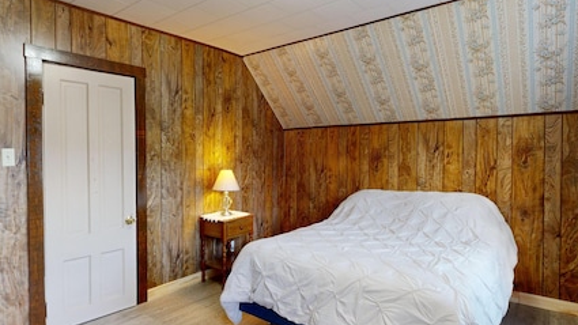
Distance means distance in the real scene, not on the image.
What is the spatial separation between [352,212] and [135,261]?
215 centimetres

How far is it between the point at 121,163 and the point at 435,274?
98.0 inches

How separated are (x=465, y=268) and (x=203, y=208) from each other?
2.49m

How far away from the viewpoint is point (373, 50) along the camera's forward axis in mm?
3386

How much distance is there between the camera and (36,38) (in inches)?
95.3

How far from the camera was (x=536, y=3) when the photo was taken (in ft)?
8.67

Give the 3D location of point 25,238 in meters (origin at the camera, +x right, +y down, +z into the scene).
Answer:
(-1.88, 0.54, 2.38)

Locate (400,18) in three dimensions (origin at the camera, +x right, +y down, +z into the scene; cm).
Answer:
(88, -117, 303)

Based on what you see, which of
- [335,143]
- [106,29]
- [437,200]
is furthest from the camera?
[335,143]

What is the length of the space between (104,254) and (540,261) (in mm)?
3741

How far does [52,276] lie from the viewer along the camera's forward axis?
8.35 ft

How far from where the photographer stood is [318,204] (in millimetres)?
4632

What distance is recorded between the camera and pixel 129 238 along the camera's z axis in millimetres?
3042

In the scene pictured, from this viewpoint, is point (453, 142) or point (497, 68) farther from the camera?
point (453, 142)

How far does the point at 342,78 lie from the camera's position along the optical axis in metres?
3.79

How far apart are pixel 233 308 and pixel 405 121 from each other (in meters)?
2.61

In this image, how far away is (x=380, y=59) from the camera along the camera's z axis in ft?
11.3

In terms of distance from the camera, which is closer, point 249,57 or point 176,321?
point 176,321

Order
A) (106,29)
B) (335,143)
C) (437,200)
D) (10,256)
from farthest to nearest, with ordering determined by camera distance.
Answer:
(335,143), (437,200), (106,29), (10,256)

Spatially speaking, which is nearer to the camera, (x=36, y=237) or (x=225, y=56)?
(x=36, y=237)

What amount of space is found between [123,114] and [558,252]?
3893 mm

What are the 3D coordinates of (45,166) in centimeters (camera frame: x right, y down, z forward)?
(-181, 3, 250)

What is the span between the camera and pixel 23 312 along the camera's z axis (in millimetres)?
2381
